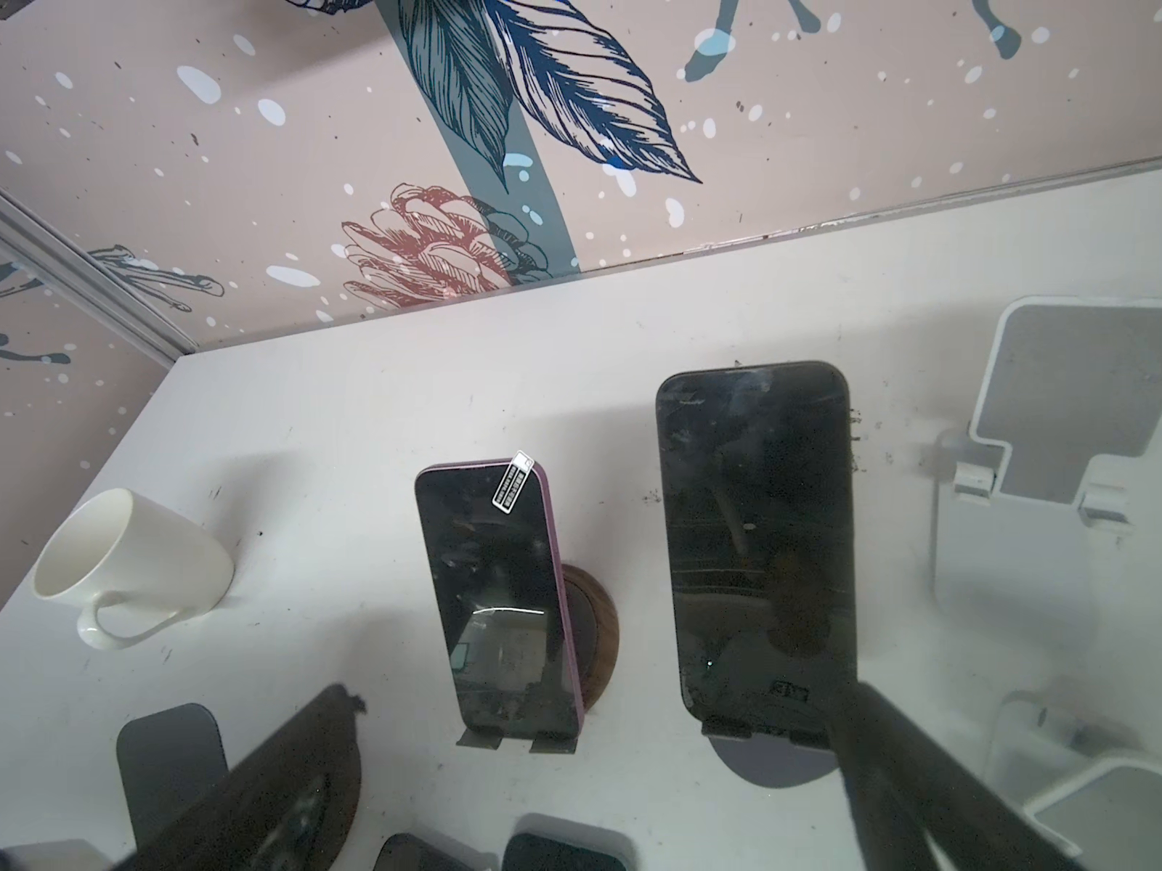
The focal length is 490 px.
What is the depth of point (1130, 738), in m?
0.219
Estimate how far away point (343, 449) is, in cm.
48.5
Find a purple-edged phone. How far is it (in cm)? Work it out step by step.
Pixel: (492, 551)
Edge pixels: (476, 462), (523, 737)
Apparent size = sqrt((523 - 476)^2 + (737 - 462)^2) = 279 px
Actual size ≈ 14.5 cm
Depth = focal length * actual size / apparent size = 490 * 14.5 / 279 = 25.5 cm
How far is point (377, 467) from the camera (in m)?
0.457
